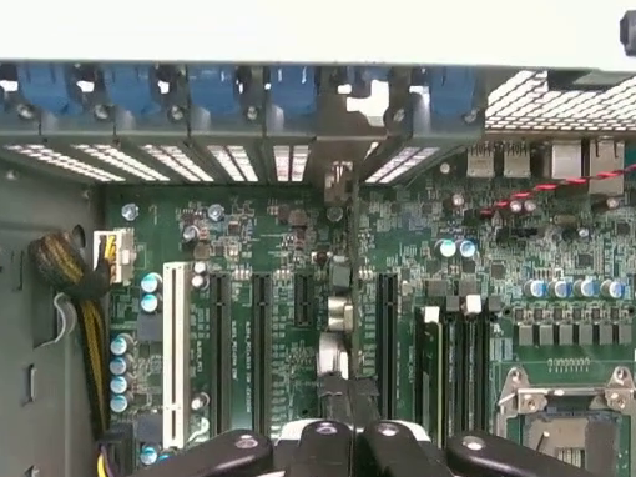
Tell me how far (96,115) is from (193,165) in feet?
0.176

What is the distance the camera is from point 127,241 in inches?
8.94

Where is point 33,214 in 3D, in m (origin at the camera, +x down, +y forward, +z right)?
(-0.009, 0.181, -0.106)

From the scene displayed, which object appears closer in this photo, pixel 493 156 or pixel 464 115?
pixel 464 115

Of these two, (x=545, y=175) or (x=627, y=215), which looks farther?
(x=627, y=215)

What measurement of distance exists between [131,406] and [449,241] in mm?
174

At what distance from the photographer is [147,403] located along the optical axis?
23.7 centimetres

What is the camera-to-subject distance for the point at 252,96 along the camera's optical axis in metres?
0.133

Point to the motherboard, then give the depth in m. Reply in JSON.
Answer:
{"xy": [543, 272], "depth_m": 0.250}

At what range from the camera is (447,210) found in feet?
0.814

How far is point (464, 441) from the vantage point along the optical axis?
103mm

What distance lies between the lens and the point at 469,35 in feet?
0.318

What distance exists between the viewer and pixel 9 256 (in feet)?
0.549

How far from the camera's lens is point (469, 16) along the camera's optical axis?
9.7 centimetres

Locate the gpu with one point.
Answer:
[341,366]

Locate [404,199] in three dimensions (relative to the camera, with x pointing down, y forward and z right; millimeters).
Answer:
(-20, 247, 43)

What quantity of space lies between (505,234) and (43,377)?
217 mm

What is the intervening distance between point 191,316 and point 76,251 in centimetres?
7.6
